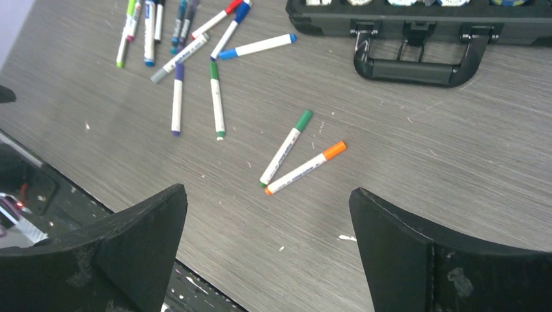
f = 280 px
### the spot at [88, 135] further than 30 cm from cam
Yes

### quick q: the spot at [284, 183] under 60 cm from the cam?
Yes

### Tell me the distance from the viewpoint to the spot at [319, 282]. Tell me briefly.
Its depth is about 35.5 cm.

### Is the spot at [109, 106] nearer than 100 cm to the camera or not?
Yes

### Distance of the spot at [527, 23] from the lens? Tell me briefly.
Somewhere near 28.2 cm.

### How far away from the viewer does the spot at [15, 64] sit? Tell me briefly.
About 61.4 cm.

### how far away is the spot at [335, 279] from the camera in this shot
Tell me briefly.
Roughly 34.9 cm from the viewpoint.

